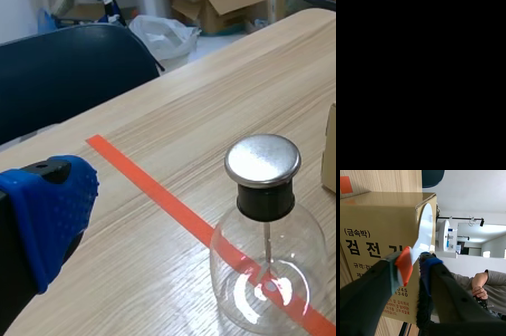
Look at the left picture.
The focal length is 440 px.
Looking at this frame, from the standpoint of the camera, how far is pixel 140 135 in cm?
57.5

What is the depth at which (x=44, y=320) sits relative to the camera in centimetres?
39.3

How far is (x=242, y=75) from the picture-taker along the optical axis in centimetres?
65.4

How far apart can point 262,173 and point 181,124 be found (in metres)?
0.32

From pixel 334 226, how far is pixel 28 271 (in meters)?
0.37

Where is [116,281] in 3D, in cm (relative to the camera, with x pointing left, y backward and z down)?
(4.5, -41.0, 10.3)

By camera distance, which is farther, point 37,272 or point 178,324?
point 178,324

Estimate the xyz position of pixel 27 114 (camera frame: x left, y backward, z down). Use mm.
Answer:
(203, -678, -79)

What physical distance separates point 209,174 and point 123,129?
0.15 metres

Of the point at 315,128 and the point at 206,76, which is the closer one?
the point at 315,128

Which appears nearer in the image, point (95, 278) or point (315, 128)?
point (95, 278)

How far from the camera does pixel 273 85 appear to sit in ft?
2.04

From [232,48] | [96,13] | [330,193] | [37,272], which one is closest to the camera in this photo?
[37,272]

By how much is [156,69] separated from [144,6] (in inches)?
70.38

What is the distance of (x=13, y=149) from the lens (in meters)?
0.59

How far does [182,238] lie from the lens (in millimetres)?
435

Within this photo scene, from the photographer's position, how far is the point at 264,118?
563 millimetres

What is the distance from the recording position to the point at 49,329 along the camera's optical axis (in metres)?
0.39

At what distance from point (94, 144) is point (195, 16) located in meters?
1.88

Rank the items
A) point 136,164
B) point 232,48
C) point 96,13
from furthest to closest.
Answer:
point 96,13 > point 232,48 > point 136,164

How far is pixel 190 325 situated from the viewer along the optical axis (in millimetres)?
365

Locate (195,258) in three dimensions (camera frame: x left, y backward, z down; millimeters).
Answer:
(-27, -414, 85)

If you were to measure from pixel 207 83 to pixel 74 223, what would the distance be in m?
0.57
